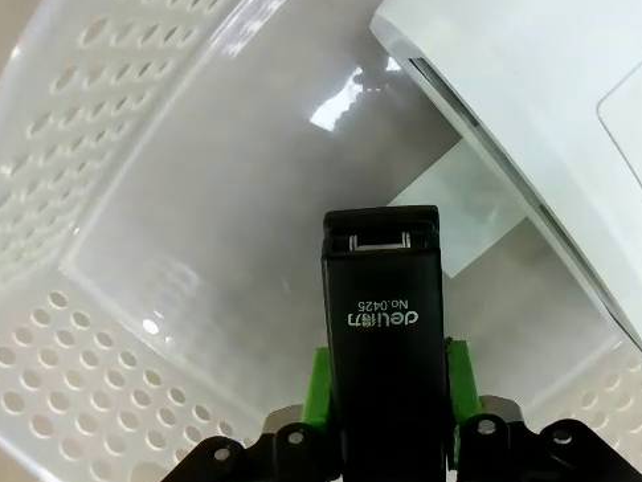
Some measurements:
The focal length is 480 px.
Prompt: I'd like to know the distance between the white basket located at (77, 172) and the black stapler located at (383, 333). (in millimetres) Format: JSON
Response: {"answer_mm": 107}

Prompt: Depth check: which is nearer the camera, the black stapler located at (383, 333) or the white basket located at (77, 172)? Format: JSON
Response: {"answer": "black stapler"}

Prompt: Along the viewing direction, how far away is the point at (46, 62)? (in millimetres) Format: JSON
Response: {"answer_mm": 85}

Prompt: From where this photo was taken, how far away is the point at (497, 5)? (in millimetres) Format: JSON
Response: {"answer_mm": 66}

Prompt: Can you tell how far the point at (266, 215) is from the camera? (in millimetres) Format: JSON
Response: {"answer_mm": 163}

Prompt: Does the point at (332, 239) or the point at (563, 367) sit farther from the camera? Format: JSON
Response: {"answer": "point at (563, 367)"}

